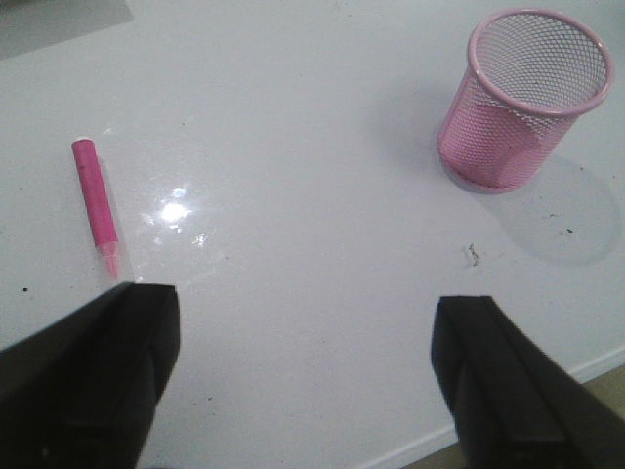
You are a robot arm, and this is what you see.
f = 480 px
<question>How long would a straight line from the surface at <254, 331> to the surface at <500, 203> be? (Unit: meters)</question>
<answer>0.205</answer>
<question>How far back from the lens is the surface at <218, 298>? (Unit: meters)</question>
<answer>0.329</answer>
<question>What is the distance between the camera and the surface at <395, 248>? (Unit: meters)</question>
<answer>0.347</answer>
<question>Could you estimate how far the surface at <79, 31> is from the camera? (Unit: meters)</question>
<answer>0.444</answer>
